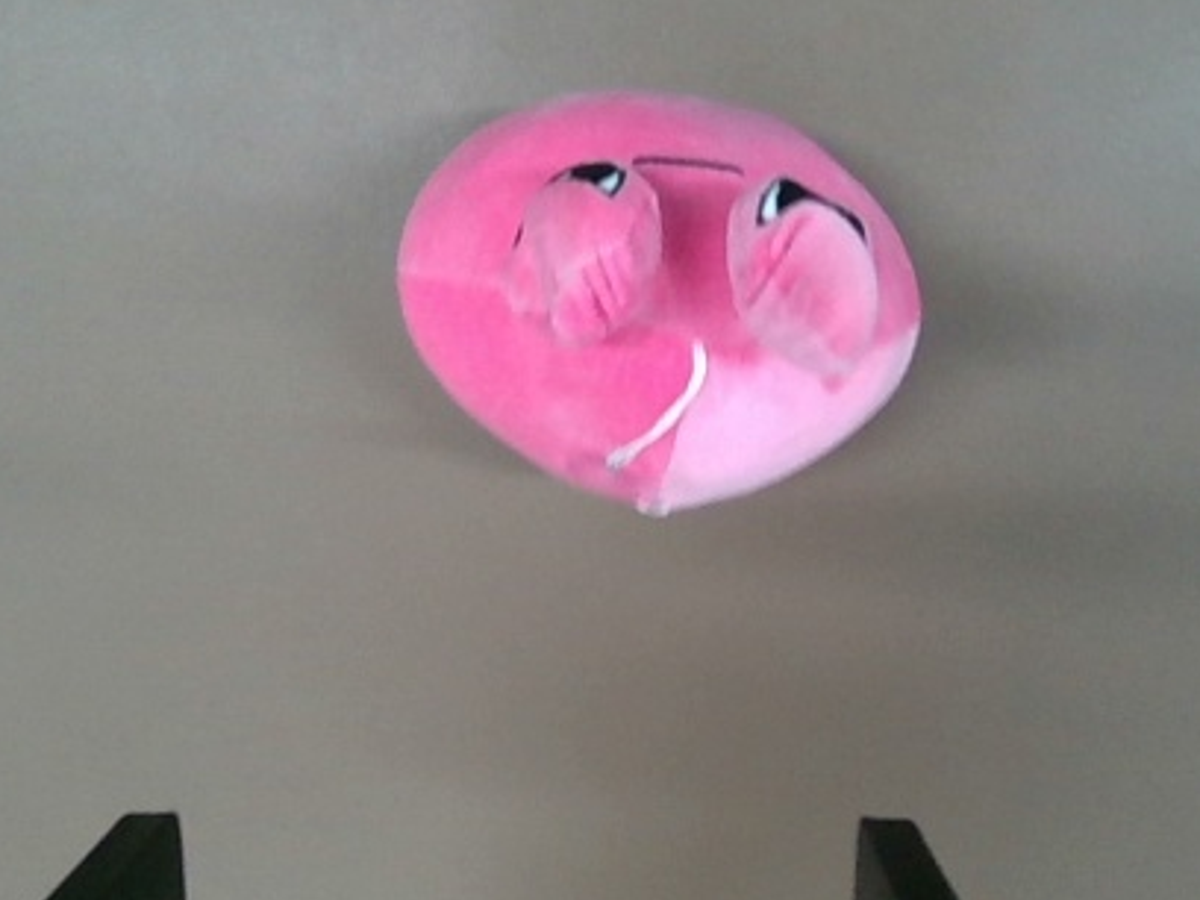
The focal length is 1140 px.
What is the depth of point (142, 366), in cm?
51.2
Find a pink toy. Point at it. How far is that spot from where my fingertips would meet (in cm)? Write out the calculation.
Where the fingertips would meet: at (520, 884), depth ~ 16.4 cm
Pink toy: at (651, 286), depth ~ 33.2 cm
Ahead = object depth - fingertip depth = 33.2 - 16.4 = 16.8 cm
Right of the fingertips ~ 2.8 cm
Down from the fingertips ~ -11.1 cm
Distance = sqrt(ahead**2 + right**2 + down**2) = sqrt(16.8**2 + 2.8**2 + (-11.1)**2) = 20.3 cm
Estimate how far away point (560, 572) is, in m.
0.528
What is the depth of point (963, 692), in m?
0.534
